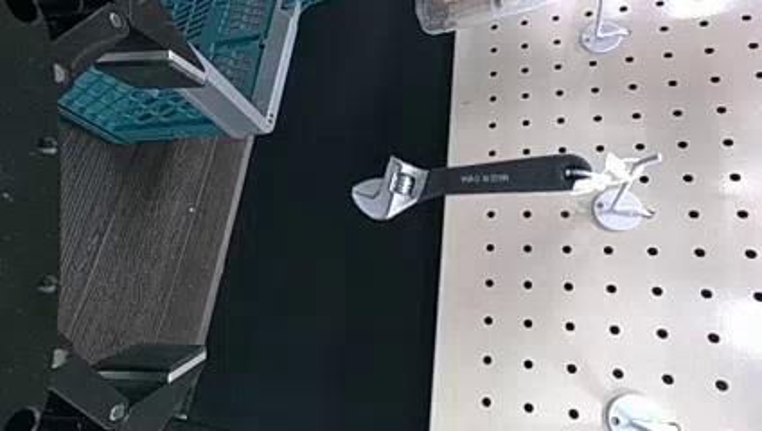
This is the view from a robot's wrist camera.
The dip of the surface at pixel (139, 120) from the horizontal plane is 87°.
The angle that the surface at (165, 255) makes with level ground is 0°.
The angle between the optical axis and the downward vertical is 67°.
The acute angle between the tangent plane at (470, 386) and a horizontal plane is 87°.
